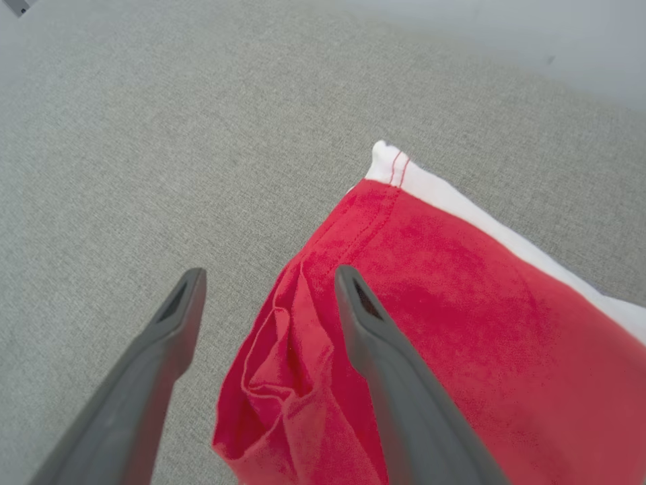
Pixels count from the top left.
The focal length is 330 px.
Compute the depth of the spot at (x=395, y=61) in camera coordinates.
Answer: The z-distance from the camera to the spot at (x=395, y=61) is 25.3 centimeters.
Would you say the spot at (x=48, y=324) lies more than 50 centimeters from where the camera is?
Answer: no
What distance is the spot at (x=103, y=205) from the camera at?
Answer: From the lens, the spot at (x=103, y=205) is about 22.1 centimeters away.
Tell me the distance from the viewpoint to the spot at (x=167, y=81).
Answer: The camera sees the spot at (x=167, y=81) at a depth of 25.8 centimeters.
